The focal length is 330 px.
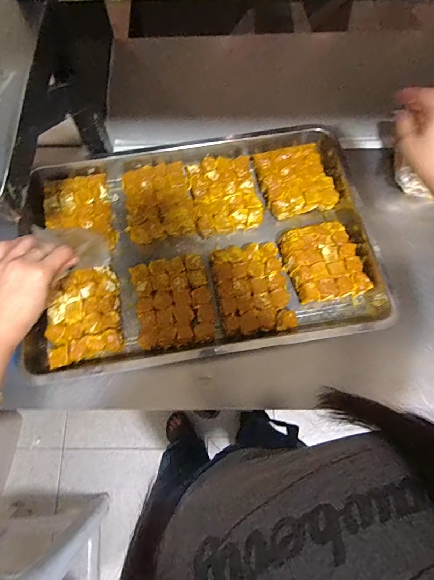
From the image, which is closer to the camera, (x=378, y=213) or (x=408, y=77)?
(x=378, y=213)

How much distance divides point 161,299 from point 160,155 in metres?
0.281

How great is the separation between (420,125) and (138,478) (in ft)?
4.082

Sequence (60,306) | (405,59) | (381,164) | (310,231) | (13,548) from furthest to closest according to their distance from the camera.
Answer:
(13,548)
(405,59)
(381,164)
(310,231)
(60,306)

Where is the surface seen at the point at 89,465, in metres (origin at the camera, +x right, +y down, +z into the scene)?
(-0.452, 0.609, 1.164)

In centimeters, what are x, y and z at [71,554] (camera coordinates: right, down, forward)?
(-41.8, 74.8, 96.4)

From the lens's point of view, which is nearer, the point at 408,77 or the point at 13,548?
the point at 408,77

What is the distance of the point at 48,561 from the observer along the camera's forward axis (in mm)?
910

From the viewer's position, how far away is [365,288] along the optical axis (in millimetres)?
548

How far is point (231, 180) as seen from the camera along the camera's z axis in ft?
1.920

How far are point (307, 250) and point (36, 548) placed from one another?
1.278 meters

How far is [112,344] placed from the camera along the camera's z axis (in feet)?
1.604

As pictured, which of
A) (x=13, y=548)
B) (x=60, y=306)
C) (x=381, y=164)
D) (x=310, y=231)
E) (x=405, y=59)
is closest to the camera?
(x=60, y=306)

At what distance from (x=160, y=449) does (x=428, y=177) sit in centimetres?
116.0

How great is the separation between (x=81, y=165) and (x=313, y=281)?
1.514 ft

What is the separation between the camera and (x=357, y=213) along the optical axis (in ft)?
1.889

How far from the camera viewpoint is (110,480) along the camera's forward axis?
1.153m

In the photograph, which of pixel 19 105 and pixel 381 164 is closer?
pixel 19 105

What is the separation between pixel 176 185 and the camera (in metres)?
0.574

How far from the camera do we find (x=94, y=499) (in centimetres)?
112.2

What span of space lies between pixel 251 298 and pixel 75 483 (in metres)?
1.050

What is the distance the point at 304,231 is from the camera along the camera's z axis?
0.562m

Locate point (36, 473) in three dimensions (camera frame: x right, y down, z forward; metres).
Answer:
(-0.634, 0.633, 1.148)
